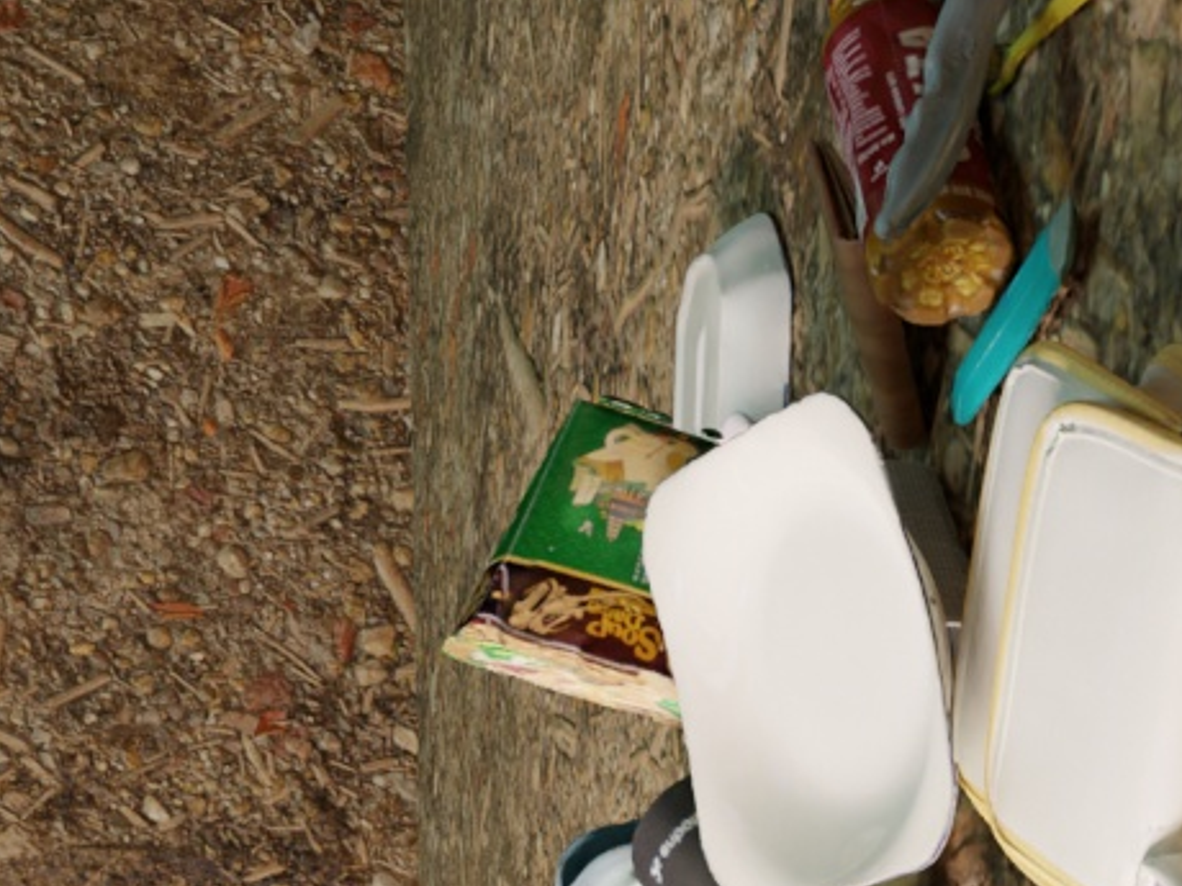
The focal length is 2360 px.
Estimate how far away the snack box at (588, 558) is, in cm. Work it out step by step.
Edges: (644, 409), (554, 692)
True size across the line of sight ≈ 11.8 cm
Size in the image = √((644 − 554)² + (692 − 409)²) = 297 px
Distance from the camera = focal length × true size ÷ size in the image = 2360 × 11.8 ÷ 297 = 93.8 cm
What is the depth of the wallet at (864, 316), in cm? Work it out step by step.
Edges: (824, 141), (909, 453)
True size across the line of sight ≈ 13.8 cm
Size in the image = √((909 − 824)² + (453 − 141)²) = 323 px
Distance from the camera = focal length × true size ÷ size in the image = 2360 × 13.8 ÷ 323 = 100.8 cm
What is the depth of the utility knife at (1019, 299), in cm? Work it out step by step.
Edges: (1074, 226), (952, 419)
True size across the line of sight ≈ 8.6 cm
Size in the image = √((1074 − 952)² + (419 − 226)²) = 228 px
Distance from the camera = focal length × true size ÷ size in the image = 2360 × 8.6 ÷ 228 = 89.0 cm
